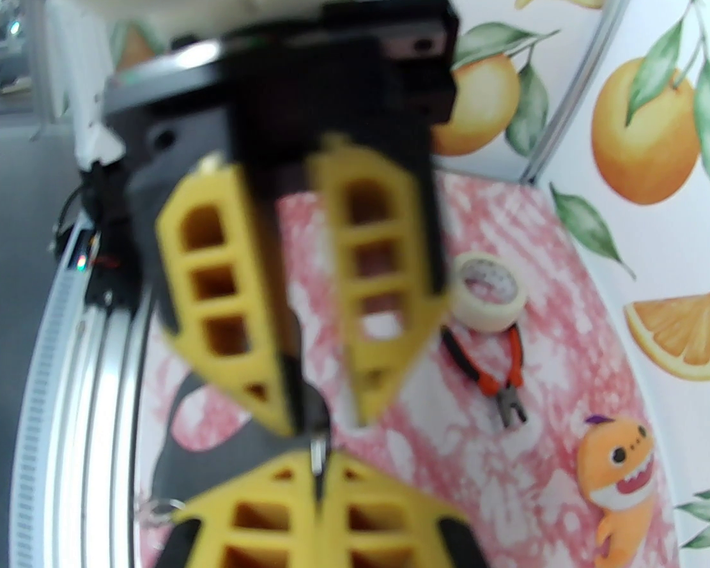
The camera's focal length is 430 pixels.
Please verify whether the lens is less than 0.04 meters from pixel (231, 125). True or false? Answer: False.
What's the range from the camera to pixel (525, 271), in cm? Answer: 65 centimeters.
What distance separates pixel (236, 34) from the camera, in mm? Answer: 95 millimeters.
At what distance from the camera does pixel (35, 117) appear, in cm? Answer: 59 centimeters.
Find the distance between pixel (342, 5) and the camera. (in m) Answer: 0.09 meters.
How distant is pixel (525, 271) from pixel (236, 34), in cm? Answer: 63 centimeters.
